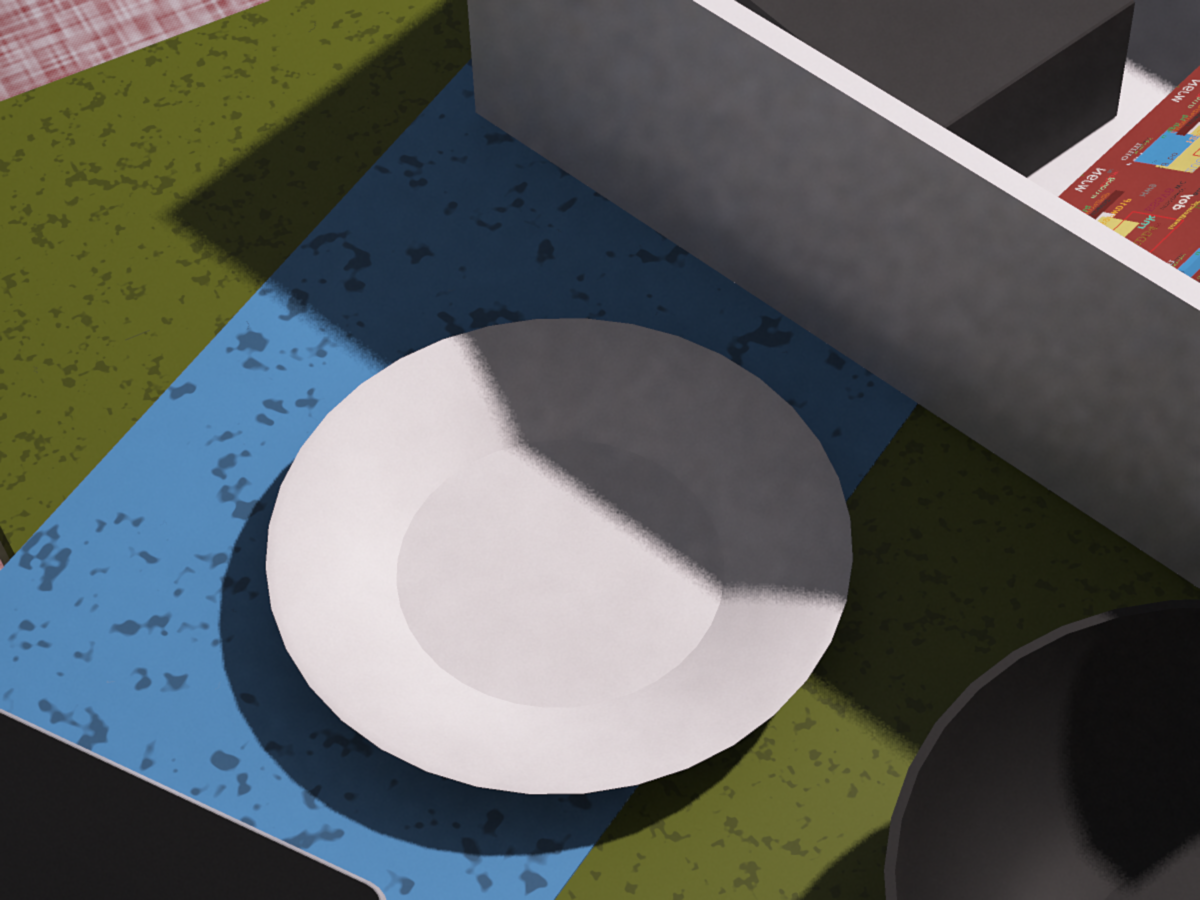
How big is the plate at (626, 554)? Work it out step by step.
Real size ~ 18.2 cm
Edges: (266, 563), (851, 549)
Apparent size = sqrt((851 - 266)**2 + (563 - 549)**2) = 585 px
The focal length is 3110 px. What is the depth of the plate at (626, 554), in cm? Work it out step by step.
Depth = focal length * real size / apparent size = 3110 * 18.2 / 585 = 96.8 cm
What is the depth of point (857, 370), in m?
1.031
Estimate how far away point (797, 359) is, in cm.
103.5
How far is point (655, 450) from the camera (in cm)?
100.6
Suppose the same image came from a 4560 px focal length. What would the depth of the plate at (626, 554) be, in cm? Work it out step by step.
Depth = focal length * real size / apparent size = 4560 * 18.2 / 585 = 141.9 cm
